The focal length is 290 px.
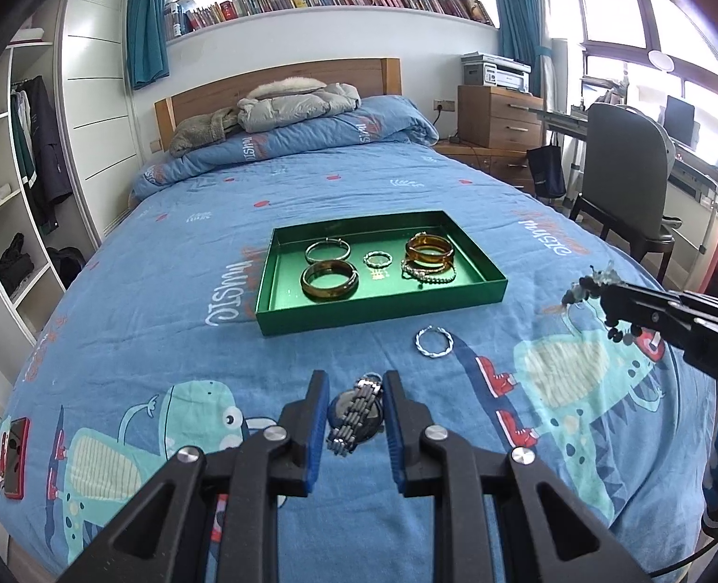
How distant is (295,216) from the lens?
59.1 centimetres

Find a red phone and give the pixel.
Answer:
(15, 455)

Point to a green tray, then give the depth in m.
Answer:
[290, 314], 0.306 m

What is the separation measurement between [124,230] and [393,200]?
90.4 centimetres

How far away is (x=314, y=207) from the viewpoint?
631mm

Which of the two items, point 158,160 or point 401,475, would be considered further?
point 158,160

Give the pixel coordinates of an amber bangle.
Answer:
[329,279]

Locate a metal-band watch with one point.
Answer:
(355, 420)

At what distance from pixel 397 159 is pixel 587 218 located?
1645 millimetres

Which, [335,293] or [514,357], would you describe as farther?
[335,293]

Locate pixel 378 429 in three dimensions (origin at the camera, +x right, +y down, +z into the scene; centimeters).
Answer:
(0.8, 5.6, 10.8)

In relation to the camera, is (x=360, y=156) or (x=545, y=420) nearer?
(x=545, y=420)

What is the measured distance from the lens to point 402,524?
166 millimetres

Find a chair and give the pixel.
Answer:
(619, 172)

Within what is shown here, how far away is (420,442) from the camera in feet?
0.25

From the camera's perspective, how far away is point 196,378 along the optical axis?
0.28 meters

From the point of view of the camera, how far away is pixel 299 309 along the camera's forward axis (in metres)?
0.30

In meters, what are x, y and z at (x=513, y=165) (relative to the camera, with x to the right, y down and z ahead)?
(1.054, -0.871, 1.641)

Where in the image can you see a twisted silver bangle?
[434, 342]

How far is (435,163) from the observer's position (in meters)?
0.97

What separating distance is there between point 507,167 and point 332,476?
2.03 meters

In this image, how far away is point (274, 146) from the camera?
1.18 m

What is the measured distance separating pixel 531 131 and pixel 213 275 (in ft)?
6.86
